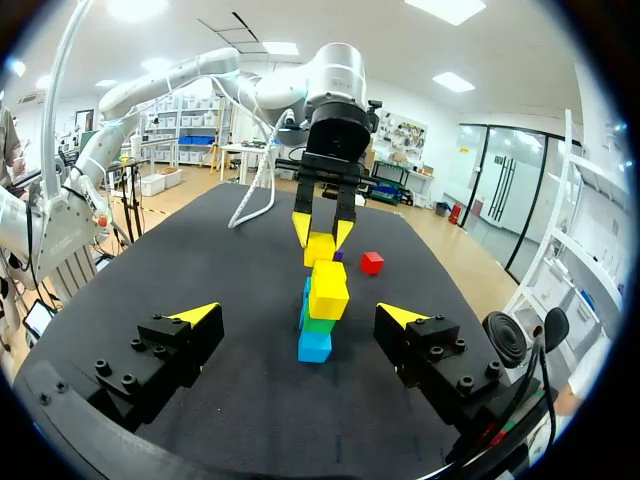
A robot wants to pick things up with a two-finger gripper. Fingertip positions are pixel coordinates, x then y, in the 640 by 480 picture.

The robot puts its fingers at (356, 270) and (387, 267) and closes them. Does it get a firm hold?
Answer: Yes

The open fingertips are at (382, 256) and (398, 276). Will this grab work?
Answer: No

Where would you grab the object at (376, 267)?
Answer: [[354, 267], [385, 266]]

